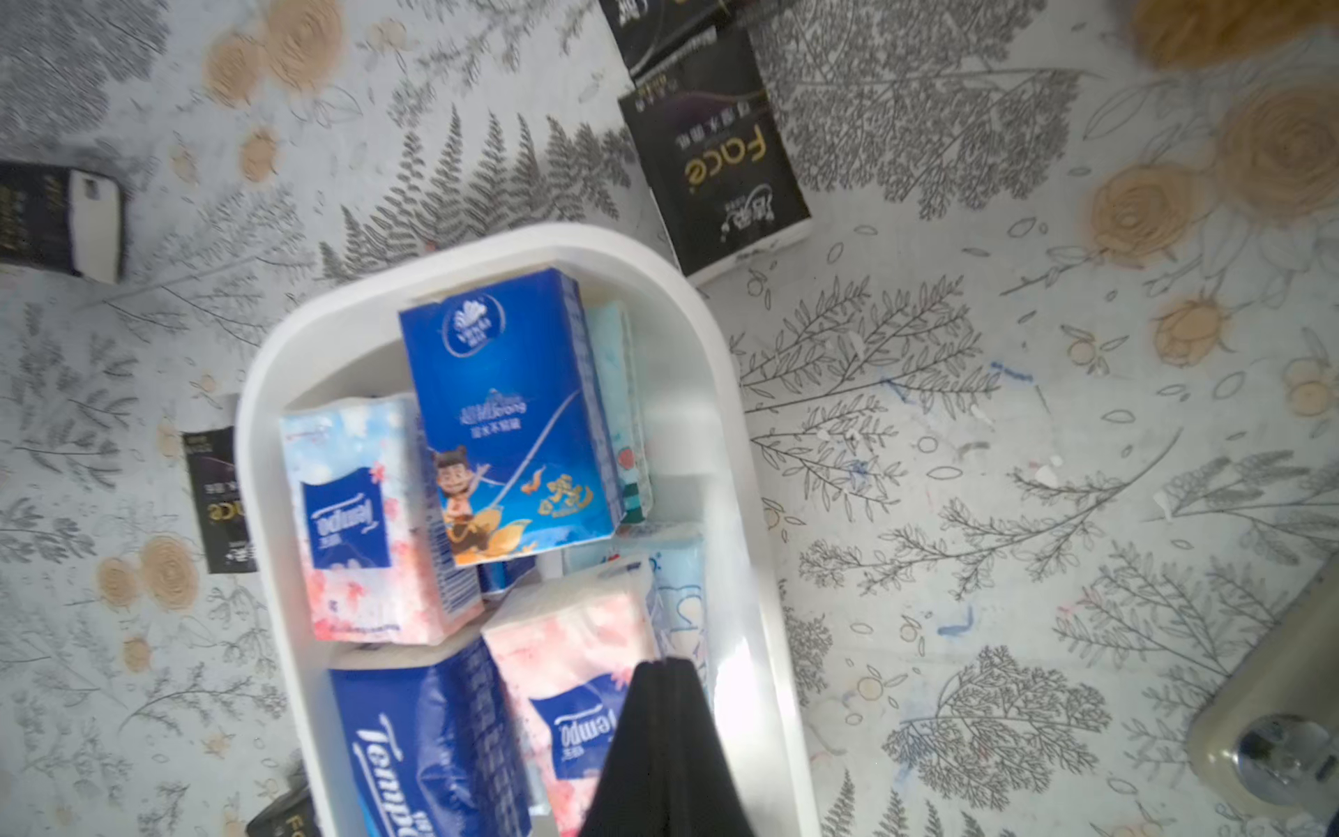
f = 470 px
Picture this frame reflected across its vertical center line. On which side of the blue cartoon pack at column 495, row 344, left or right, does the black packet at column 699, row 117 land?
Left

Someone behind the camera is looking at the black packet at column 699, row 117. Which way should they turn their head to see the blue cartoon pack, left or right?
Left

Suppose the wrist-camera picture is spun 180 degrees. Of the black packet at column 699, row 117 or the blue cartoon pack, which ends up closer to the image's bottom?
The black packet

